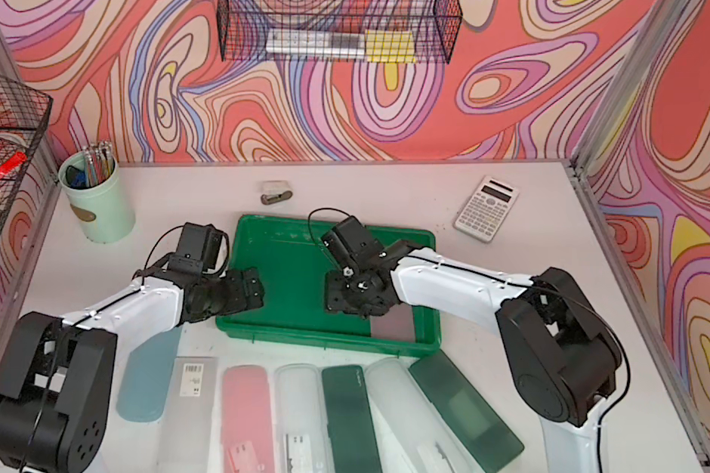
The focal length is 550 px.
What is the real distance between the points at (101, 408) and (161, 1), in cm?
73.8
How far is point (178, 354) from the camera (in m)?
0.947
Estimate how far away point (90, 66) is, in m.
1.078
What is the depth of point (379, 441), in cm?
84.5
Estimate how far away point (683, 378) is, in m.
0.960
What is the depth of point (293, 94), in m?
1.141
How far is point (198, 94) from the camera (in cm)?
113.5
